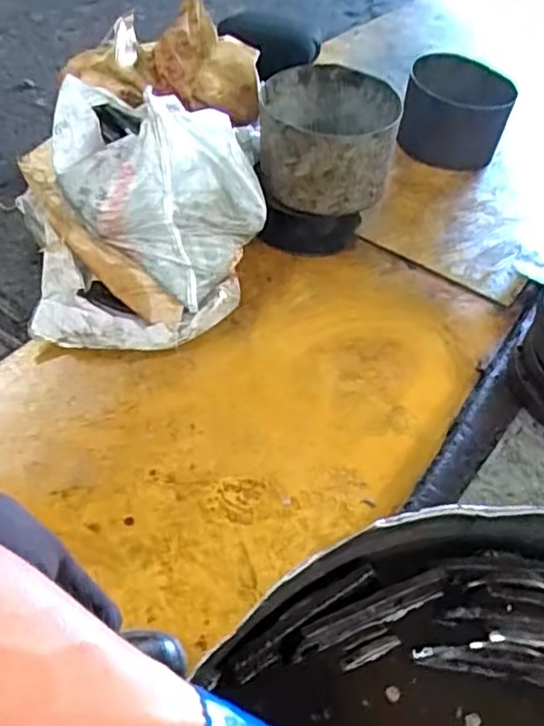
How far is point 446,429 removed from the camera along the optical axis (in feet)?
3.566

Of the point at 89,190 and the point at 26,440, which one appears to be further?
the point at 89,190

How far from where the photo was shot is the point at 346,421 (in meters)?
1.095

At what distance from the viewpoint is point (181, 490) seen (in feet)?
3.282

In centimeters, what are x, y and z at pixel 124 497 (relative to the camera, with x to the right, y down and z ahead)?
(-22.1, 20.2, 97.6)

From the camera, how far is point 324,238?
1391 millimetres

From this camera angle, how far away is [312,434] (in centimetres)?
107.2

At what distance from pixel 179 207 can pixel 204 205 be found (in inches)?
1.89

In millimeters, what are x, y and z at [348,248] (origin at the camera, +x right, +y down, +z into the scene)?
(169, -252, 1410)

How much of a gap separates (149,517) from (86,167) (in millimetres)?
617

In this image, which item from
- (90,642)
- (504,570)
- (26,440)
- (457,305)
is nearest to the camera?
(90,642)

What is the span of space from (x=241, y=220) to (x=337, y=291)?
0.240 m

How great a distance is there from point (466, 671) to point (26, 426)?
785mm

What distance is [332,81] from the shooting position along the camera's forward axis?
1.277 meters

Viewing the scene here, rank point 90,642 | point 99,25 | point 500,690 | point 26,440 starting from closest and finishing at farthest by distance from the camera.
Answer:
point 90,642
point 500,690
point 26,440
point 99,25

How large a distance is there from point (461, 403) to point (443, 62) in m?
0.931

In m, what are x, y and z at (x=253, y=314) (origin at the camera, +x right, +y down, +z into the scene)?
(-0.036, -0.094, 1.254)

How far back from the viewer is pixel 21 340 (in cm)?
113.4

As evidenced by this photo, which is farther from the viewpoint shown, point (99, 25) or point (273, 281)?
point (99, 25)

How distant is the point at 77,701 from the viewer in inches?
11.94

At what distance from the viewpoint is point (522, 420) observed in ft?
3.486

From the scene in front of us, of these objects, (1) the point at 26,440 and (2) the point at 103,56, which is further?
(2) the point at 103,56

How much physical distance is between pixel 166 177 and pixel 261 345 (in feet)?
1.129
